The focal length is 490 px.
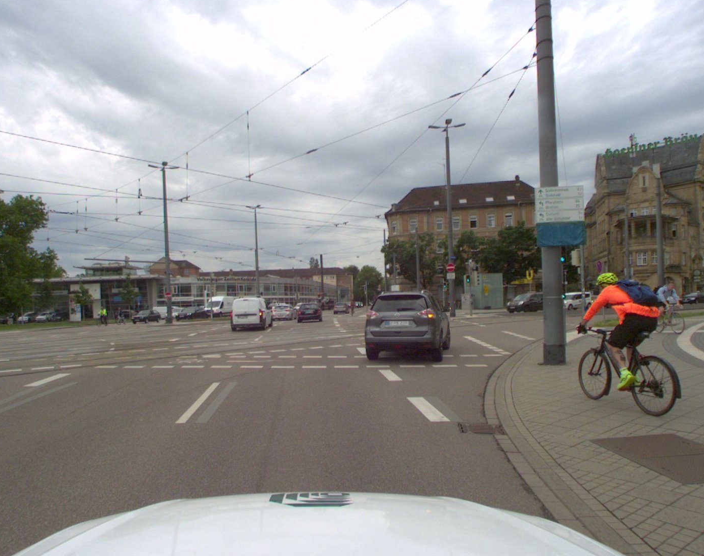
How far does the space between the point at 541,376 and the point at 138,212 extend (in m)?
18.0

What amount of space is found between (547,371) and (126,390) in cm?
782

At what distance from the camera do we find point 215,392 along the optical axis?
7912 millimetres

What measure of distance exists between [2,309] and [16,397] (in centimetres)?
6598

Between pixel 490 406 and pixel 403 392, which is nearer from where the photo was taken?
pixel 490 406

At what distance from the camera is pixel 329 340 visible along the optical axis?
17.4m

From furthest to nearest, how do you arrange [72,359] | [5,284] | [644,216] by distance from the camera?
[644,216]
[5,284]
[72,359]

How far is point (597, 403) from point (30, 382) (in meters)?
9.48

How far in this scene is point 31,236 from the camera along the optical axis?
6657 cm

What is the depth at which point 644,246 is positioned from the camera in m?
74.1

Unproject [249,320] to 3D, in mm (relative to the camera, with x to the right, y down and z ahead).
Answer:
(-5344, 2157, 24805)

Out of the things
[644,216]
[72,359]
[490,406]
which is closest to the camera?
[490,406]

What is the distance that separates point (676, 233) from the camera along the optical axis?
7804 cm

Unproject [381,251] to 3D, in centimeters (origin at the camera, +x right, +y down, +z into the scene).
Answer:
(396, -374, 7303)

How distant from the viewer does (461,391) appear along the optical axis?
8096mm

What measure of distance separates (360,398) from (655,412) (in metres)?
3.71

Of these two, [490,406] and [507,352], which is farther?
[507,352]

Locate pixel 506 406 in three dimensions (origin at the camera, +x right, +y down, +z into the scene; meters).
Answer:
(2.10, 1.77, 6.96)

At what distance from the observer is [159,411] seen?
21.1 feet

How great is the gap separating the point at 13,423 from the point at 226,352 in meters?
7.91

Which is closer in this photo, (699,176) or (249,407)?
(249,407)

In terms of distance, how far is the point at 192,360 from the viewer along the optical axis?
11.8 m

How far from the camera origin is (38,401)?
690 centimetres
